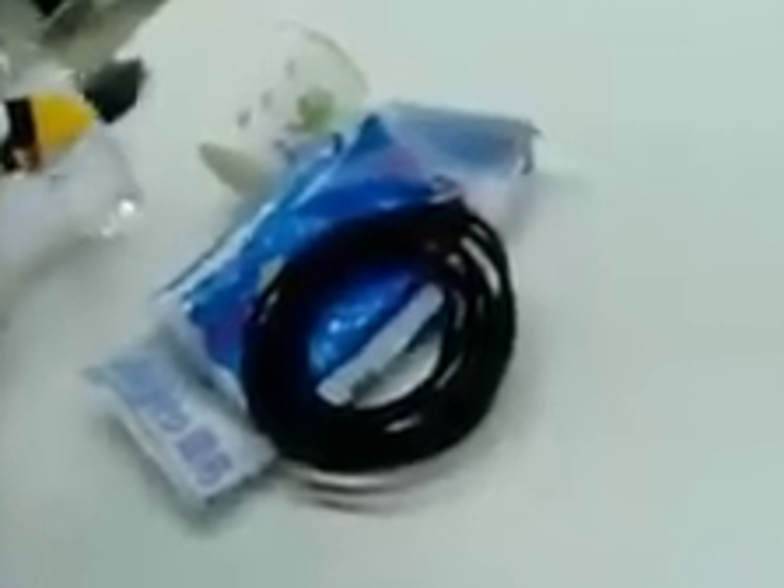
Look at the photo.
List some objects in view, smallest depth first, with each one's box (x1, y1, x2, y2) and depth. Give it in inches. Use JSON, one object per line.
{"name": "black coiled cable", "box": [242, 200, 518, 476], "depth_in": 11.5}
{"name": "clear plastic cup", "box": [203, 24, 371, 196], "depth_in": 15.0}

